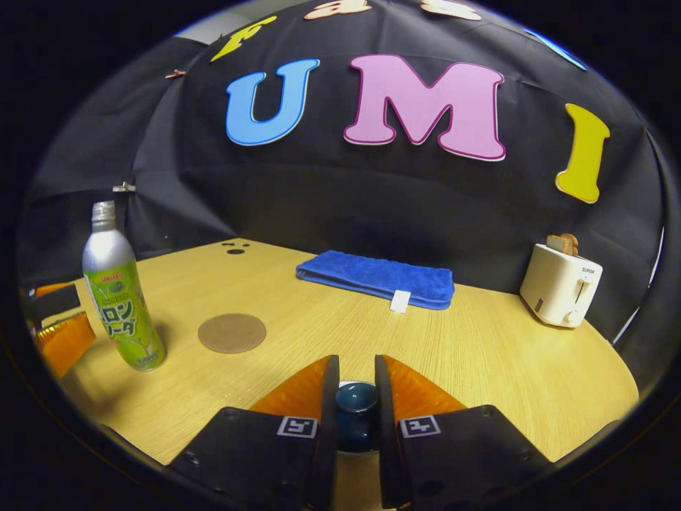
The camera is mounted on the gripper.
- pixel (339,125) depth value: 50.7 centimeters
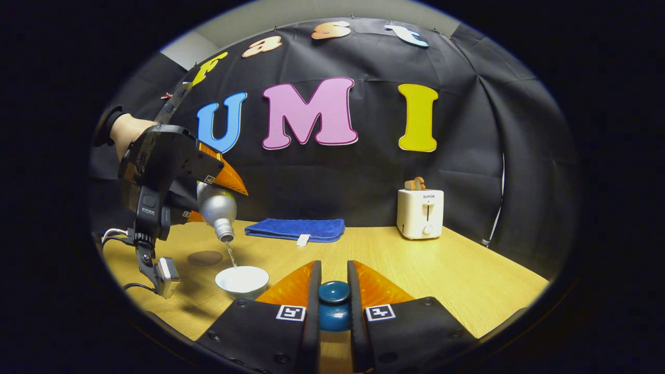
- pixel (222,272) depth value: 18.7 centimeters
